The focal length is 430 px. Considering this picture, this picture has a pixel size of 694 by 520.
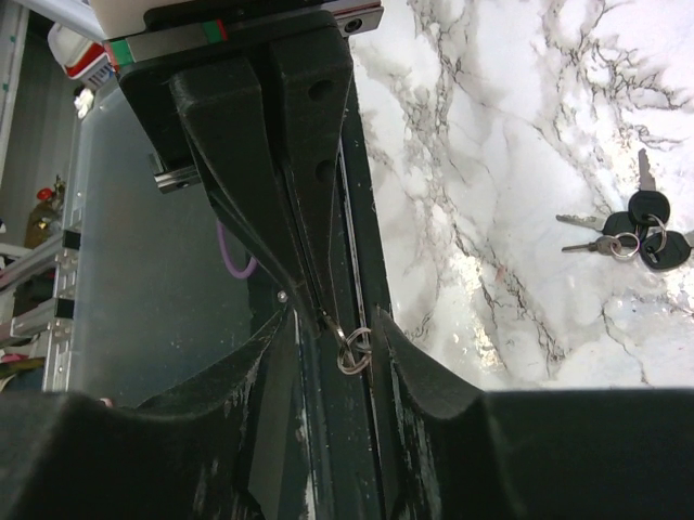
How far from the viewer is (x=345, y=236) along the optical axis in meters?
0.398

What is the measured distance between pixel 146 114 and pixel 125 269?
21.60 inches

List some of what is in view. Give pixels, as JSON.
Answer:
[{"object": "ring", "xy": [352, 349]}]

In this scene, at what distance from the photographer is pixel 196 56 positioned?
0.349ft

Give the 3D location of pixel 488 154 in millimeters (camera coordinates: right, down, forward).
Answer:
(109, -85, 333)

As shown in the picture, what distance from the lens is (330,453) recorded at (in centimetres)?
35.5

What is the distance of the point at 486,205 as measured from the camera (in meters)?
0.326

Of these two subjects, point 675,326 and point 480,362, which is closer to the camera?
point 675,326

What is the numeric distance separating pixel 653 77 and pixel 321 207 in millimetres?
266

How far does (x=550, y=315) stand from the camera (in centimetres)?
28.4

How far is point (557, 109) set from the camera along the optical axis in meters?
0.310

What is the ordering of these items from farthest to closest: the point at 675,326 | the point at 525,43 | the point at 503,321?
the point at 525,43 → the point at 503,321 → the point at 675,326

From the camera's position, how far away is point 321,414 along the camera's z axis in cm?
36.7

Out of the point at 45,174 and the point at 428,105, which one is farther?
the point at 45,174

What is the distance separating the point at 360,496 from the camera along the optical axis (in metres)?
0.333

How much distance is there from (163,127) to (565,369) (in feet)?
0.874

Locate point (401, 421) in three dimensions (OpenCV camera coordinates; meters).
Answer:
(0.007, 0.023, 0.060)

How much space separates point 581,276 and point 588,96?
13.1 cm
